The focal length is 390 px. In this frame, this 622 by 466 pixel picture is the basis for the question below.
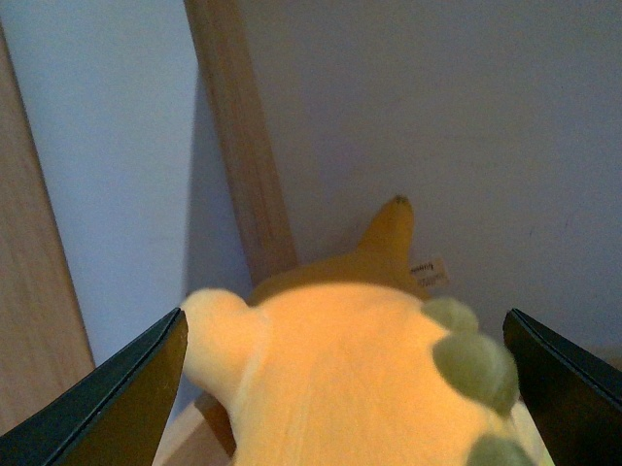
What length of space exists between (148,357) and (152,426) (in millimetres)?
16

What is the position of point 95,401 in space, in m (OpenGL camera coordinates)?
(-0.038, -0.029, -0.068)

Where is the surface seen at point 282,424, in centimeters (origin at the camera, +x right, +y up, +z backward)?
(-0.8, -5.1, -10.5)

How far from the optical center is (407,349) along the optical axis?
0.354ft

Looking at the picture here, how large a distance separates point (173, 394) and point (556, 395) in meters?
0.087

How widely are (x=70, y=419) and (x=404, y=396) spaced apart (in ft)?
0.239

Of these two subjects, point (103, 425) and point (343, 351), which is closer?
point (103, 425)

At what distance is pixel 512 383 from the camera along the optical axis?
0.091m

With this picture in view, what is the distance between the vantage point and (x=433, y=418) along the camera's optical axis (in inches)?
3.55

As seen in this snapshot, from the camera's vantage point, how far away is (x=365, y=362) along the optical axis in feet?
0.365

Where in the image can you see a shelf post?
(242, 146)

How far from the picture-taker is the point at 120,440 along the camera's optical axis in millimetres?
72

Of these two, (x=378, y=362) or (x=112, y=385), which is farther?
(x=378, y=362)

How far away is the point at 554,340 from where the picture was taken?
0.086 meters

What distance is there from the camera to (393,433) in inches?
3.64

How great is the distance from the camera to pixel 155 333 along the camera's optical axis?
8.9 cm

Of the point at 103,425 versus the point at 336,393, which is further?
the point at 336,393
